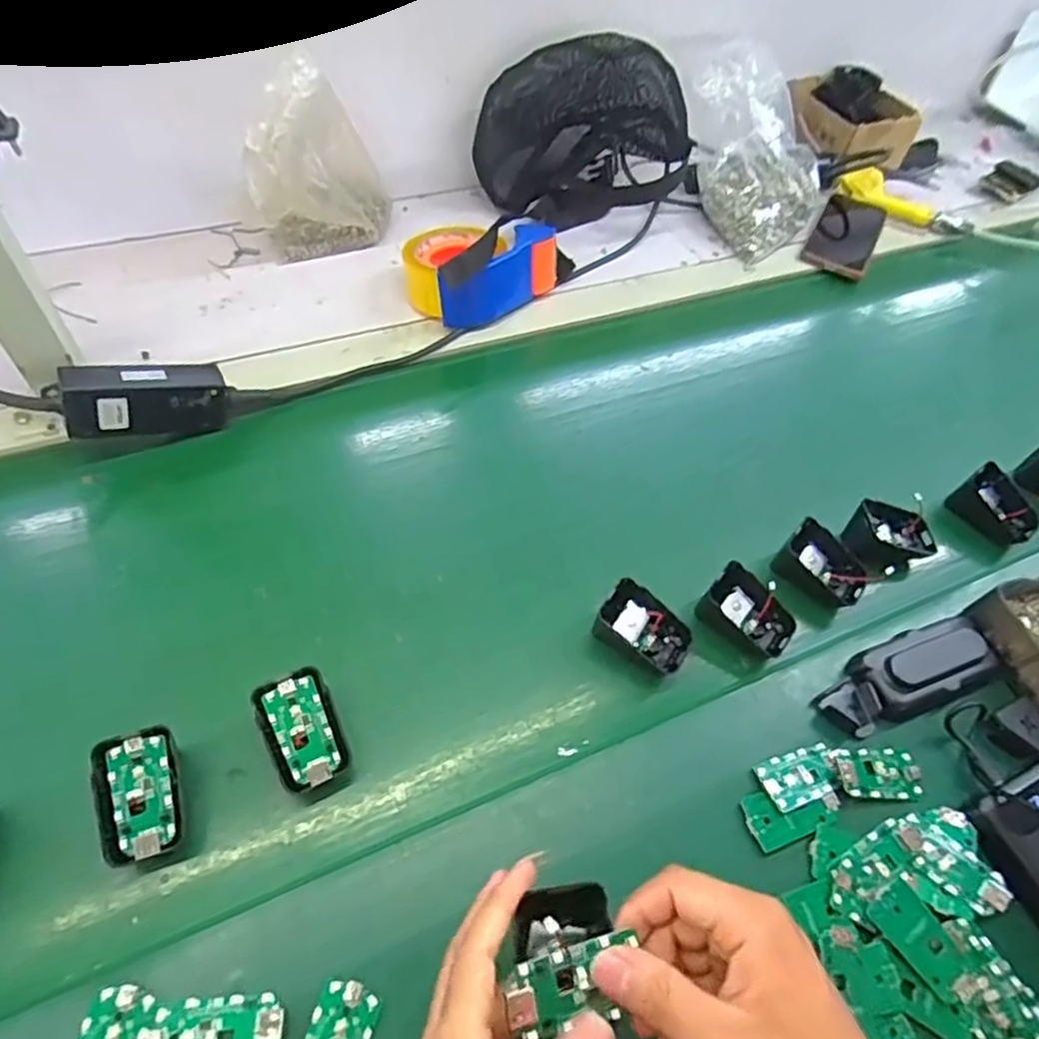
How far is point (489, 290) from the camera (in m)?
0.654
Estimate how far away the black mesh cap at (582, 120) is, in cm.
78.0
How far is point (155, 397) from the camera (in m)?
0.523
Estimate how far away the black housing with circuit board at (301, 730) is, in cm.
41.1
